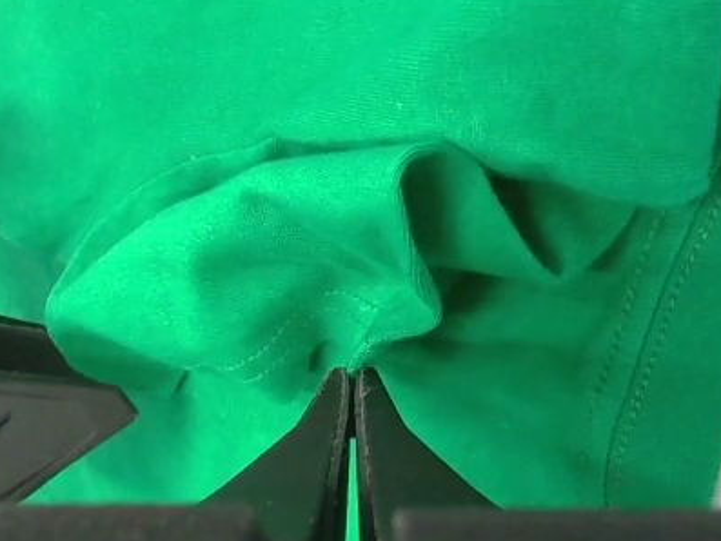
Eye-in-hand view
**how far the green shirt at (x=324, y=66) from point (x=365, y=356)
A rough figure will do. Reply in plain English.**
That's roughly 70 millimetres.

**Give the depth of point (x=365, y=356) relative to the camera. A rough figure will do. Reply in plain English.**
172 millimetres.

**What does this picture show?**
A crumpled piece of green fabric with stitched seams, seen up close with dark gripper fingers at the edge of the view.

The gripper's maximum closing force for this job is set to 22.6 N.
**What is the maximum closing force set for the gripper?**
22.6 N

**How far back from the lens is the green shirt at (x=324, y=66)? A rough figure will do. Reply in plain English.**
Its depth is about 172 millimetres.

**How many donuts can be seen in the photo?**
There are no donuts in the photo.

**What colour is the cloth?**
Bright green

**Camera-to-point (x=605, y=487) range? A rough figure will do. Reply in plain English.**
Roughly 152 millimetres.

